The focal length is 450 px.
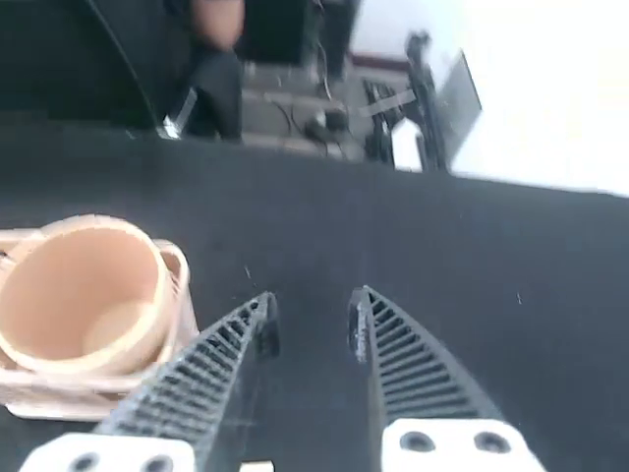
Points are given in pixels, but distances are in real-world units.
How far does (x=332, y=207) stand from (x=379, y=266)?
3.11 inches

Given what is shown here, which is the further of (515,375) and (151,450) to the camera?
(515,375)

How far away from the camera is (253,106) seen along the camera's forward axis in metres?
1.78

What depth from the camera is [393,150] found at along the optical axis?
1399mm

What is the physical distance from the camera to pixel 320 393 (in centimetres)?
36.0

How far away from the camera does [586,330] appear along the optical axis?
16.47 inches

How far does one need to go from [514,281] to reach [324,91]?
157.1cm

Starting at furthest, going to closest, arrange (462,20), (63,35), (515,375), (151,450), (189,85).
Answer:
(462,20) → (189,85) → (63,35) → (515,375) → (151,450)

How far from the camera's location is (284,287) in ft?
1.33

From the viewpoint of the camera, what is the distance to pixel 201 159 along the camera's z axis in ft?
1.55

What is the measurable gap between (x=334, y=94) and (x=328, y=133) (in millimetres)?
229

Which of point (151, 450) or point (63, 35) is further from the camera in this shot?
point (63, 35)

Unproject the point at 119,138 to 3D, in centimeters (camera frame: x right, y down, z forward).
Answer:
(-20.0, -9.7, 47.4)

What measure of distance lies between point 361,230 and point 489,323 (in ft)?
0.48

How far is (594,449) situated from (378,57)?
5.857 ft

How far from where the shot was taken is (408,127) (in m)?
1.46

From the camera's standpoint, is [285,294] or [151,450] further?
[285,294]

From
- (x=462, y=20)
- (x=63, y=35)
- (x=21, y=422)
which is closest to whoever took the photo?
(x=21, y=422)

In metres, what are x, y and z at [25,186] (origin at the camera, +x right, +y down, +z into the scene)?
(-0.272, -0.042, 0.429)

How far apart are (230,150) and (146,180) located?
3.61 inches

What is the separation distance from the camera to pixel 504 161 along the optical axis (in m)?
1.01

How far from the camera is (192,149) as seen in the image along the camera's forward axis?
1.565 ft

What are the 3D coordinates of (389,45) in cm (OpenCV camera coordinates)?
(33.1, -75.8, 184.2)
